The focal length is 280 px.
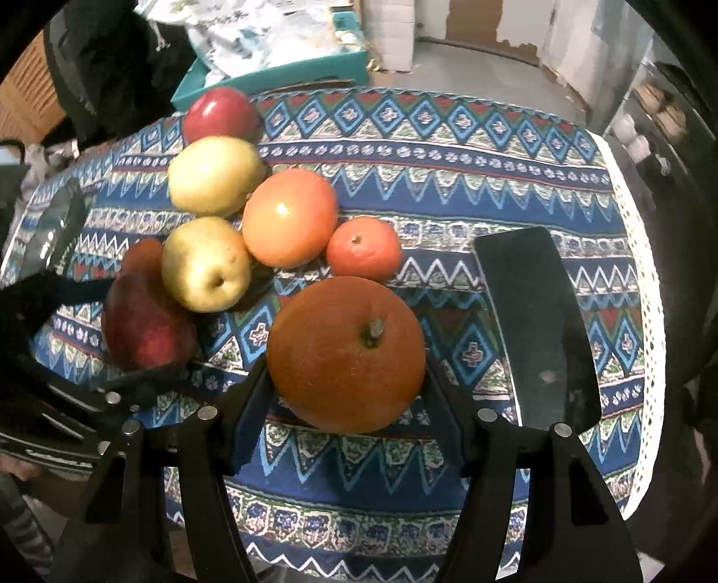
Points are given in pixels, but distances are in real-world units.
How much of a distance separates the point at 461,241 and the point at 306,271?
0.383ft

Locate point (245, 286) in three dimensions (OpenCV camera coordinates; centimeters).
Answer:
(-7.1, -0.3, 16.4)

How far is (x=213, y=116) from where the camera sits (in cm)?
17.7

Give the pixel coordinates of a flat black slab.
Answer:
(534, 323)

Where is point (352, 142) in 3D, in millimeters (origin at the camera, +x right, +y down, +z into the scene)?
(-5, -133, 222)

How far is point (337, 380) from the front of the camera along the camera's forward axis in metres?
0.086

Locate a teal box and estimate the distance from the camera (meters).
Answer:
(269, 76), 0.326 meters

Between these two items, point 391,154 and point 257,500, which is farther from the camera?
point 391,154

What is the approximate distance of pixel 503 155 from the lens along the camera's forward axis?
209mm

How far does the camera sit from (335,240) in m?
0.159

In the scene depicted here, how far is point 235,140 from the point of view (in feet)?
0.569

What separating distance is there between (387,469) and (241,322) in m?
0.139

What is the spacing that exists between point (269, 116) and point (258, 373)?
0.840 feet

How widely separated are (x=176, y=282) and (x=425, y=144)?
223mm

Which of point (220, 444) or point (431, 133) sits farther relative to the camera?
point (431, 133)

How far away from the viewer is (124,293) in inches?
4.88

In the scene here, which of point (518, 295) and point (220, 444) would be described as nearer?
point (220, 444)

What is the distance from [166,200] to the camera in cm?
21.9

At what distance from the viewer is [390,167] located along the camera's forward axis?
21.6cm
